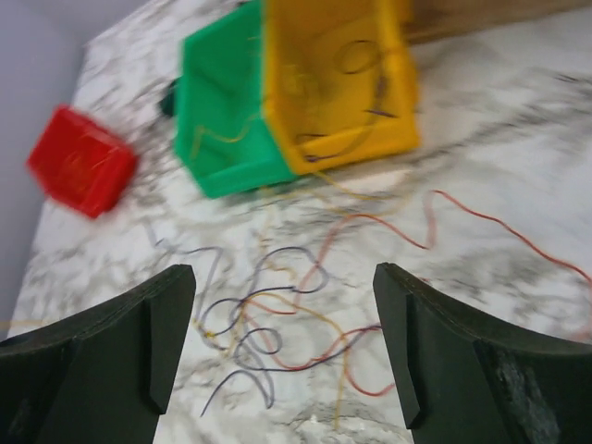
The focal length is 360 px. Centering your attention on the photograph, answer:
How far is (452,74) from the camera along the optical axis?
0.322 metres

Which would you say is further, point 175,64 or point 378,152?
point 175,64

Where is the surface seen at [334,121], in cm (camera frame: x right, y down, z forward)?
(3.6, -10.1, 35.9)

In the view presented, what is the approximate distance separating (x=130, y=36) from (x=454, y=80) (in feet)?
2.012

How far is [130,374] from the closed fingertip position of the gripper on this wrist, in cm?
6.9

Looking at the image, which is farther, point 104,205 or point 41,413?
point 104,205

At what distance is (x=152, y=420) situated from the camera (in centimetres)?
10.7

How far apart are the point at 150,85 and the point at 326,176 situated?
1.289 feet

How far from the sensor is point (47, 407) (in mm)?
64

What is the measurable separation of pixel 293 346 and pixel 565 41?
339 millimetres

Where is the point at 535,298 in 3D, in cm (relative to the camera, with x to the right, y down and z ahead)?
(16.5, 5.2, 25.1)

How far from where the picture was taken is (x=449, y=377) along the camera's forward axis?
0.264 ft

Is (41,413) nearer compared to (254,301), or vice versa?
(41,413)

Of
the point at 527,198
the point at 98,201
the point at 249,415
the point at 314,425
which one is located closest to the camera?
the point at 527,198

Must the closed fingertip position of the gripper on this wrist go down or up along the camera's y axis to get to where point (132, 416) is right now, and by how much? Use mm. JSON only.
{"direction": "down", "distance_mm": 31}

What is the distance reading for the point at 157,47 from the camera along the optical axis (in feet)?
1.991

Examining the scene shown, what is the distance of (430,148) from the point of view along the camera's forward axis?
1.039 ft

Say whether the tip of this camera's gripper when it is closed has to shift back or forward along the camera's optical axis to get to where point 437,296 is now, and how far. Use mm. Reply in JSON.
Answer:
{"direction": "back", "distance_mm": 47}

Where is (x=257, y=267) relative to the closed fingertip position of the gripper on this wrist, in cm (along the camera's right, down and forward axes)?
(-3.7, 2.6, 23.4)

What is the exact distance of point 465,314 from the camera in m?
0.088

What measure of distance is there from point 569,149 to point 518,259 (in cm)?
8.9

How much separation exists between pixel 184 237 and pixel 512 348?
431 mm

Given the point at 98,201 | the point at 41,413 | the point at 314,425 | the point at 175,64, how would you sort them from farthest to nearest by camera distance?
the point at 175,64 → the point at 98,201 → the point at 314,425 → the point at 41,413

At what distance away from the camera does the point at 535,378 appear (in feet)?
0.166

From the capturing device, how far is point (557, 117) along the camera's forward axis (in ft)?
0.887

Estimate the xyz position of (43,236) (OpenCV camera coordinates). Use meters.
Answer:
(-0.466, 0.022, 0.655)

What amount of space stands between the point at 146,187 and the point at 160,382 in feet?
1.504
